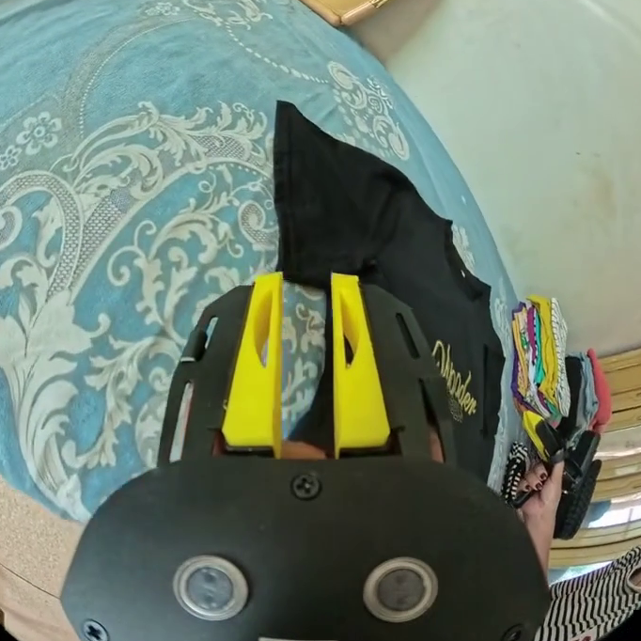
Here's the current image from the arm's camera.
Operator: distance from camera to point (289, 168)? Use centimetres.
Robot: It's roughly 27.2 cm from the lens.
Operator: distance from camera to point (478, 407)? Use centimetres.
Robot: It's roughly 58.4 cm from the lens.
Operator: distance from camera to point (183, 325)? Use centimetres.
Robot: It's roughly 18.5 cm from the lens.
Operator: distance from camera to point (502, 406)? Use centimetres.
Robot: It's roughly 78.2 cm from the lens.
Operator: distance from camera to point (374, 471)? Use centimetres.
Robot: It's roughly 5.4 cm from the lens.
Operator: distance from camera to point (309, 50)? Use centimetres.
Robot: It's roughly 35.2 cm from the lens.
